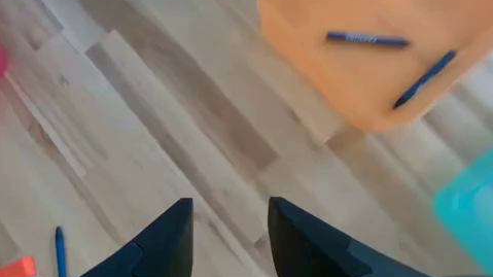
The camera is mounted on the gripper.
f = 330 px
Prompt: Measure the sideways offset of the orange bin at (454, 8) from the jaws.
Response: 26.0 cm to the right, roughly.

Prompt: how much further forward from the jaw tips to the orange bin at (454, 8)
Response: That'd be 29.4 cm.

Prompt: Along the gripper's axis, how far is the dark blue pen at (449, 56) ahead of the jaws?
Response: 26.4 cm.

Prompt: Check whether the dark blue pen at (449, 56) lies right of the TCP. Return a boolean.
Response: True

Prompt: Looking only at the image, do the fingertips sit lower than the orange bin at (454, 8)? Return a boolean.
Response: True.

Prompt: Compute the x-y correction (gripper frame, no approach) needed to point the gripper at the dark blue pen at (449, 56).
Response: It's 24.6 cm to the right and 3.0 cm up.

